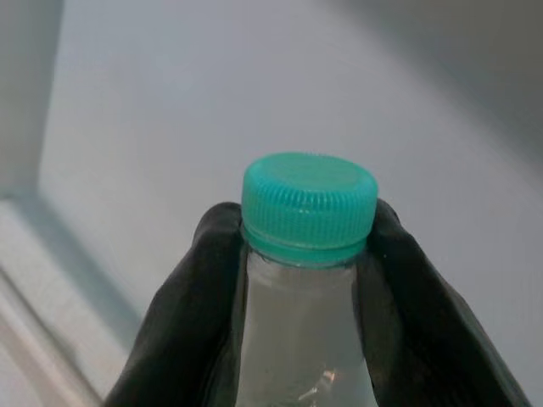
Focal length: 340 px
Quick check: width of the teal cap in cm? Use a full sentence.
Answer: For the teal cap, the width is 2.9 centimetres.
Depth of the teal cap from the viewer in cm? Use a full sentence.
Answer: Along the camera's viewing axis, the teal cap is 6.7 centimetres out.
